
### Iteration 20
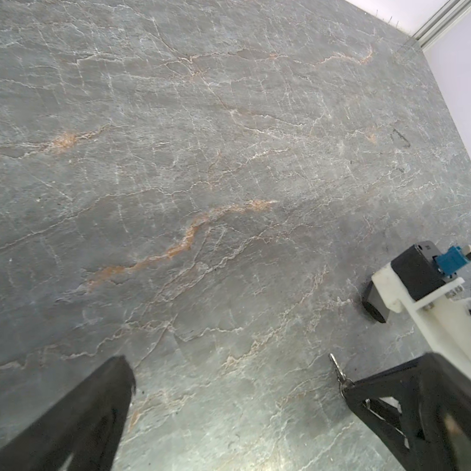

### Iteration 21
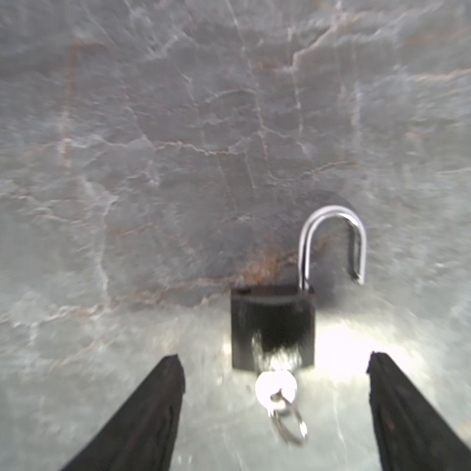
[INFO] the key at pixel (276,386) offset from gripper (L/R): Right 0.4 centimeters.
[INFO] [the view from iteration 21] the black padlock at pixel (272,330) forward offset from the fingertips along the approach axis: 1.5 centimeters.
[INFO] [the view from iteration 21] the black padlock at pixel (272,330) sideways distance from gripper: Right 0.2 centimeters.
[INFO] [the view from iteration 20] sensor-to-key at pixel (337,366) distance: 26.7 centimeters.
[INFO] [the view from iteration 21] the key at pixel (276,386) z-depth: 11.8 centimeters.
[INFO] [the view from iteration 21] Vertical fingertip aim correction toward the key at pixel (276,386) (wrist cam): Down.
